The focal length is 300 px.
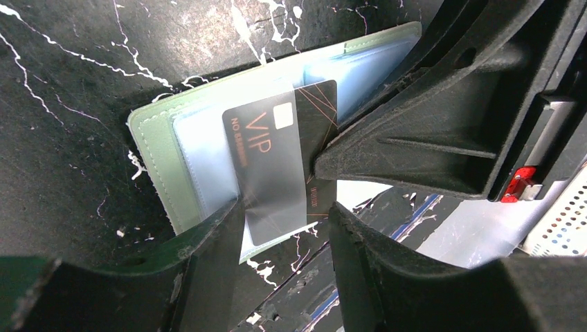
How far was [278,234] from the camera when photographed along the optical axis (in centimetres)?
17.1

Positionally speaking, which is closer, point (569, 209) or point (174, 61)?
point (174, 61)

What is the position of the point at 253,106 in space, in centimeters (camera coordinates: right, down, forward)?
(-1.5, -2.7, 12.7)

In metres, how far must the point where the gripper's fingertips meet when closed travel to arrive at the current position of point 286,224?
0.025

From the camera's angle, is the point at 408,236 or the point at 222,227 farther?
the point at 408,236

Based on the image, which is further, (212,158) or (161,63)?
(212,158)

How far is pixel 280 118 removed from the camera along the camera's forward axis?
136mm

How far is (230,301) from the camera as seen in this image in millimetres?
120

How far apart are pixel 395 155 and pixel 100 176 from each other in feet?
0.407

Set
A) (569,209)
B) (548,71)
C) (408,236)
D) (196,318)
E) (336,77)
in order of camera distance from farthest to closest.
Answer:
(569,209)
(408,236)
(336,77)
(548,71)
(196,318)

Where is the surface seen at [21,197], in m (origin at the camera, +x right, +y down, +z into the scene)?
(-0.091, 0.010, 0.100)

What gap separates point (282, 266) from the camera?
0.199 meters

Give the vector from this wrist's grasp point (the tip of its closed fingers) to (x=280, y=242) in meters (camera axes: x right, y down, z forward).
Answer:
(-0.003, 0.027, 0.035)

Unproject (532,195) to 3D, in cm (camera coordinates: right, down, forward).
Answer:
(10.8, 1.2, 13.0)

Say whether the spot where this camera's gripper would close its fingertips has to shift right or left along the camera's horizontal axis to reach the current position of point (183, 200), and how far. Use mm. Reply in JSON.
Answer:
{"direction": "left", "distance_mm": 44}

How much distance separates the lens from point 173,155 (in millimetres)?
121

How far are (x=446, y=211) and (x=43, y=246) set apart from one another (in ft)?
1.076

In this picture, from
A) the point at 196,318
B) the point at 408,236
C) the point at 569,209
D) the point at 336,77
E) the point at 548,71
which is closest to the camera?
the point at 196,318

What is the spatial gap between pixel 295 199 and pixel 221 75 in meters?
0.076

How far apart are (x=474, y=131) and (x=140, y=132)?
0.458 feet

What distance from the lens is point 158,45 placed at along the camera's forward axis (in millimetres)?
103

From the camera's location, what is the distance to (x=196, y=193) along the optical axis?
0.134 metres

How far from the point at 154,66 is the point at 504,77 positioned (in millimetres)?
133

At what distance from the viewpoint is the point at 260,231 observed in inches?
6.42

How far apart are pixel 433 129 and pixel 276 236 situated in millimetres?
99

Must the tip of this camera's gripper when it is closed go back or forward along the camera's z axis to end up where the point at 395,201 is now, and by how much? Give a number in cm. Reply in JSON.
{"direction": "forward", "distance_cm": 9.9}

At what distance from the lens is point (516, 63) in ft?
0.352
